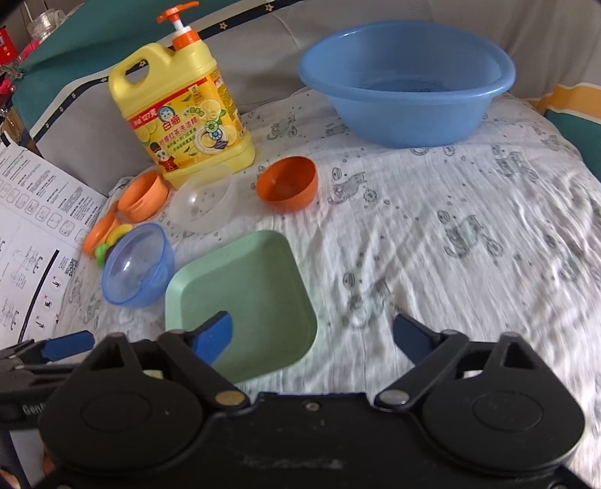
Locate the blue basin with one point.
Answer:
(409, 87)

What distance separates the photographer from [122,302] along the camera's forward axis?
0.765ft

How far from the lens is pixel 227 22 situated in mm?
344

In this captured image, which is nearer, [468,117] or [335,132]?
[468,117]

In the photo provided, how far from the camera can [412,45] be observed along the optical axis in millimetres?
333

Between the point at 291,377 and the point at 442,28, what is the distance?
0.488 meters

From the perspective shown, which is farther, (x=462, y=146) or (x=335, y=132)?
(x=335, y=132)

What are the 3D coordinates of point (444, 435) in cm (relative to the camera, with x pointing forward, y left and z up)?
(4.1, -2.6, -3.6)

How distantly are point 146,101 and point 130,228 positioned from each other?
0.196 meters

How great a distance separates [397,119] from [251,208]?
189 millimetres

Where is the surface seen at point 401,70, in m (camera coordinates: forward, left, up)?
(0.376, -0.149, 0.294)

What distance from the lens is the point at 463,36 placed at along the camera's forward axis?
0.270m

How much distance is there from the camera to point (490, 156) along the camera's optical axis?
0.259 metres

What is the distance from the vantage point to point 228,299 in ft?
0.819

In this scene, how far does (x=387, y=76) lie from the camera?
387mm

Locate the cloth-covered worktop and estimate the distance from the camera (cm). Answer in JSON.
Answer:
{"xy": [469, 233], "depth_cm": 21.5}

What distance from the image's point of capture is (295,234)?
27.4 cm

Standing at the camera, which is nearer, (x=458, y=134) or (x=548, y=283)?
(x=548, y=283)

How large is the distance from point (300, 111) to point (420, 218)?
0.266 metres
